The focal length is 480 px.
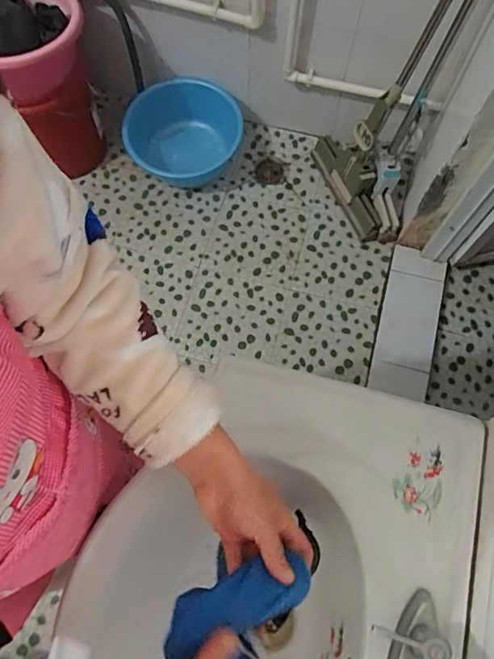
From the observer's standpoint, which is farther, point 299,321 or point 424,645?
point 299,321

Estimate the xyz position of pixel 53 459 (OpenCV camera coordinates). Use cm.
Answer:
(-18.0, 12.1, 45.0)

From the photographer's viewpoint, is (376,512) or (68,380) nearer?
(68,380)

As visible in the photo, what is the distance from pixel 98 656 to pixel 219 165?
1564 mm

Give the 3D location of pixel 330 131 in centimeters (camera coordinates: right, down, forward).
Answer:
(29.4, -69.7, 169.8)

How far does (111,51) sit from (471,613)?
5.702 feet

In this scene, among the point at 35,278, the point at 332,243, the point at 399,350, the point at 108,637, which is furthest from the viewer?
the point at 332,243

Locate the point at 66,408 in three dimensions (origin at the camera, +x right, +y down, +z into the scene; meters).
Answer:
(-0.182, 0.079, 0.488)

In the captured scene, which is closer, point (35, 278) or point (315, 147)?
point (35, 278)

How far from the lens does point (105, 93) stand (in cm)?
170.1

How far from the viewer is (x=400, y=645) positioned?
479 mm

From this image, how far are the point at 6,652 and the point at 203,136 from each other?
1.652 meters

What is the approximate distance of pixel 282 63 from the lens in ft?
4.831

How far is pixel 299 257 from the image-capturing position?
64.63 inches

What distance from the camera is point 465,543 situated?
1.808 ft

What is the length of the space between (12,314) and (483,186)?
1282 mm

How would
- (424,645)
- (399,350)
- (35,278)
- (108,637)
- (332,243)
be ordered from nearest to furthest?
1. (35,278)
2. (424,645)
3. (108,637)
4. (399,350)
5. (332,243)

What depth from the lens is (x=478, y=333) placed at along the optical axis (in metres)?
1.576

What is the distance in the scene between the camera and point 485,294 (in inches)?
63.85

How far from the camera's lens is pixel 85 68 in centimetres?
164.4

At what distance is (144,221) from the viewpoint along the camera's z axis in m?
1.636

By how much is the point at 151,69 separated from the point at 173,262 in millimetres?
649

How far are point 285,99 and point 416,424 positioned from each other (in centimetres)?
134.8
